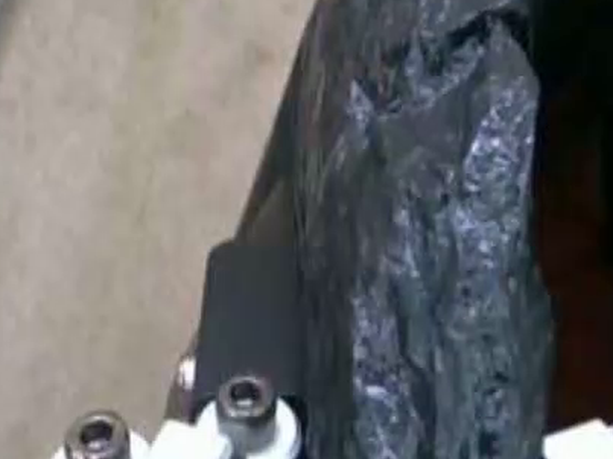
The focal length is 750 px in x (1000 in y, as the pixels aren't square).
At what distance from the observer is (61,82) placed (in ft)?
2.033

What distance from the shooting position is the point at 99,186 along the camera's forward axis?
1.877 feet

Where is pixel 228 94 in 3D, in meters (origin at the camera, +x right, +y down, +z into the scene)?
(-0.064, -0.083, 0.604)

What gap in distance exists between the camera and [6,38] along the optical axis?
0.642m

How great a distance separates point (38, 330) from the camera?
0.523 m

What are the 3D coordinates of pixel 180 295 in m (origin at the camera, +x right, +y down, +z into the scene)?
(-0.091, 0.035, 0.529)

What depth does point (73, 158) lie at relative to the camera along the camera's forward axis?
585 mm

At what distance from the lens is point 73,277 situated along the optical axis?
1.775 feet

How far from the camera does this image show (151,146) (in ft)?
1.926

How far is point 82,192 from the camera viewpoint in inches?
22.51

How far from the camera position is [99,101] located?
0.609 meters
